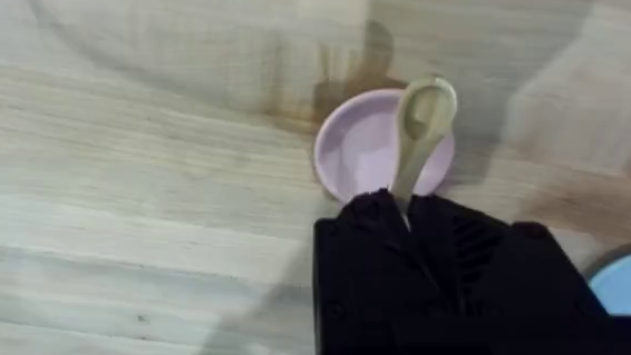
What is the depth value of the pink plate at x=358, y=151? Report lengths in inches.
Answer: It's roughly 9.4 inches from the lens.
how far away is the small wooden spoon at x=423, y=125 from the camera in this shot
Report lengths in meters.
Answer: About 0.192 meters.
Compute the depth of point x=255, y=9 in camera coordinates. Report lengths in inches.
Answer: Point x=255, y=9 sits about 7.9 inches away.
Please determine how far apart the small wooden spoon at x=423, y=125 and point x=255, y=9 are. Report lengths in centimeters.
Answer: Best guess: 10.0 centimeters.
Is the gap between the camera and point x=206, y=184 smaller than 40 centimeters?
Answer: Yes.
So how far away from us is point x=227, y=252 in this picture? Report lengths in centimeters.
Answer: That's 28.8 centimeters.
